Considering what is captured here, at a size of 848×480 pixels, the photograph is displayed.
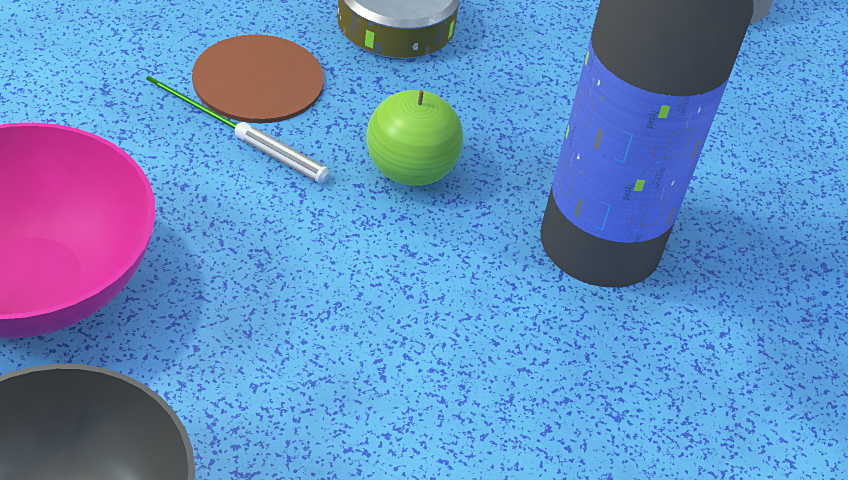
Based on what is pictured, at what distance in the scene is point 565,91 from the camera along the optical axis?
2.794 feet

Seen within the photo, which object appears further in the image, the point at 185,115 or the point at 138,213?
the point at 185,115

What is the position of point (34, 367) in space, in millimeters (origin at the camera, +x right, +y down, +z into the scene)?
(-187, 61, 586)

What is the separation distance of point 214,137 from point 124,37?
117 millimetres

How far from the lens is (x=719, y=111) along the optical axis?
85.5 centimetres

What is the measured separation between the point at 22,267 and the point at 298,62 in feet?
0.80

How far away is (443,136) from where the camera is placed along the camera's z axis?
736 mm

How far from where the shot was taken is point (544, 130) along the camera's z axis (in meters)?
0.82

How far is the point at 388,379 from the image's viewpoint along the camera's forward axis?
0.67m

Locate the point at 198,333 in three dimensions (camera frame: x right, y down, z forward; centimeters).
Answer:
(-12.4, 5.2, 67.4)

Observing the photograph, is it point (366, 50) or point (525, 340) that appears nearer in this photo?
point (525, 340)

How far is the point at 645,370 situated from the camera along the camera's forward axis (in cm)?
69.1

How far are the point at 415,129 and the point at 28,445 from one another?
284mm

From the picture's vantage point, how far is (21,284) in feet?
2.23

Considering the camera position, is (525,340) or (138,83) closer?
(525,340)

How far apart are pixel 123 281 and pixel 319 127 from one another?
208 millimetres

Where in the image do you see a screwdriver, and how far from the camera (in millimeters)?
[261,141], 769 millimeters

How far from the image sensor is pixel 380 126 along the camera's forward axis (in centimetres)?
74.0
